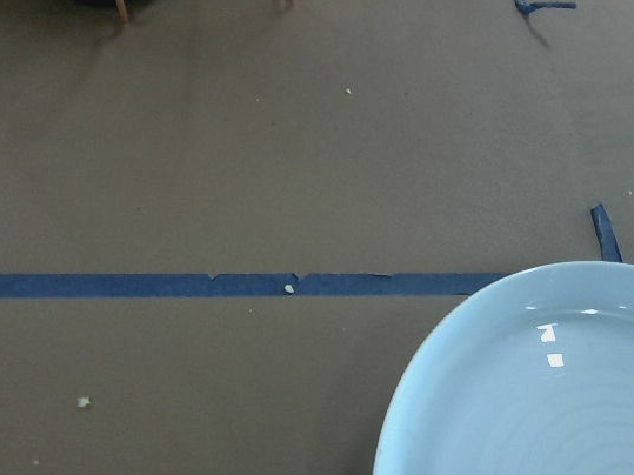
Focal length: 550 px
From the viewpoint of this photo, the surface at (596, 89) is 11.5 in away.
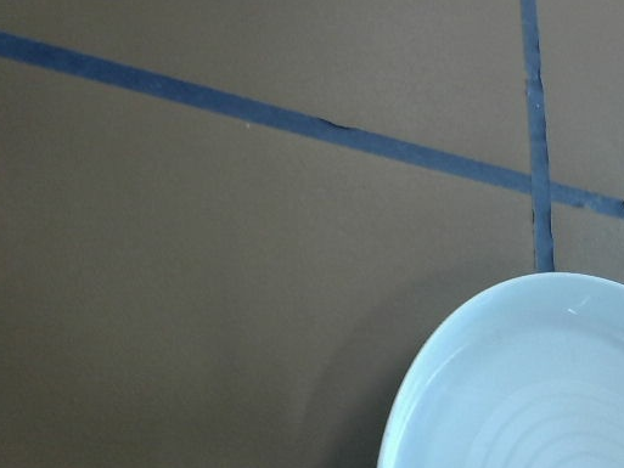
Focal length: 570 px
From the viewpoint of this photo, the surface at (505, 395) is 8.1 in away.
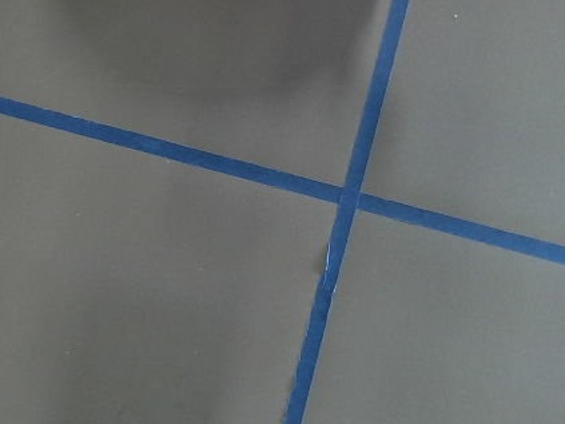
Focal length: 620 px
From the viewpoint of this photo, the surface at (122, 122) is 14.3 in away.
